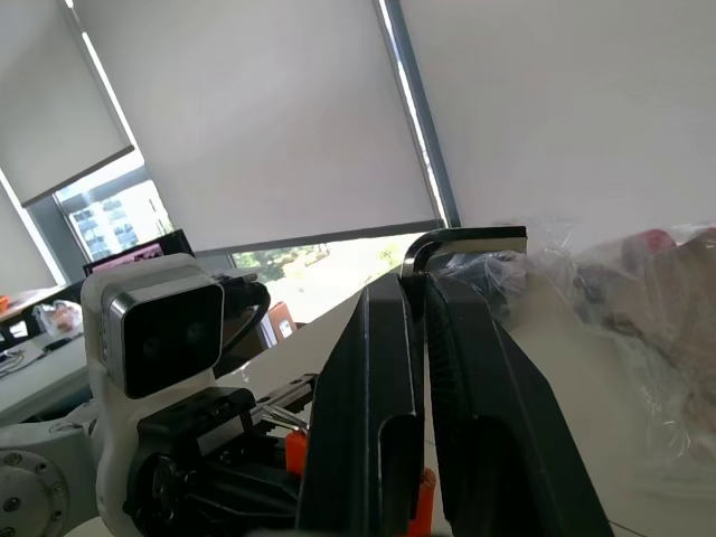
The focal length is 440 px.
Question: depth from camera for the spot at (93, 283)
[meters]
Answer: The spot at (93, 283) sits about 0.155 m away.

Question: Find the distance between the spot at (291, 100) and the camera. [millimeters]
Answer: It's roughly 1023 mm from the lens.

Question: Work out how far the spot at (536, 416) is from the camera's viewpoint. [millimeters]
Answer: The spot at (536, 416) sits about 61 mm away.

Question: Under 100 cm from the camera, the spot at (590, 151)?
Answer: Yep.

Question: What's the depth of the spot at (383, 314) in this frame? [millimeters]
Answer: 78 mm from the camera.

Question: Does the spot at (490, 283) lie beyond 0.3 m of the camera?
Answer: Yep.

